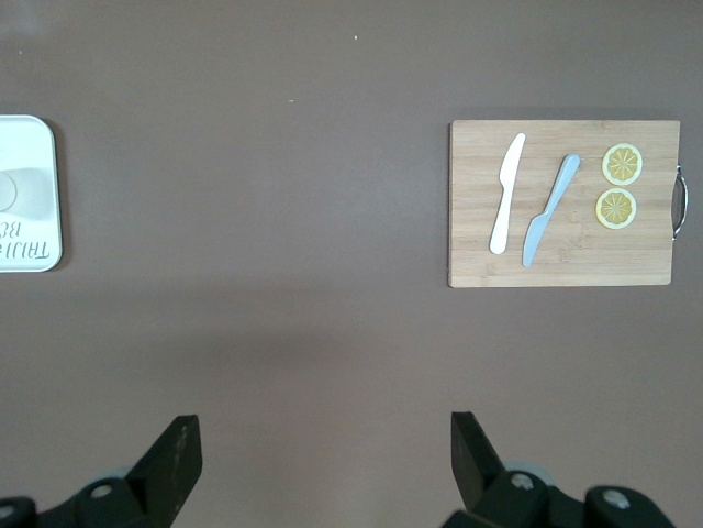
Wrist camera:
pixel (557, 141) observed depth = 23.7in
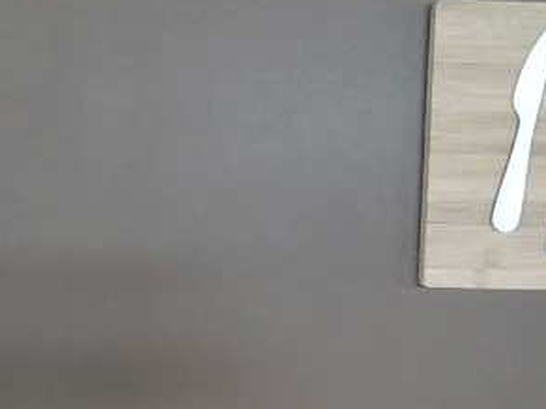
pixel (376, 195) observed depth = 24.5in
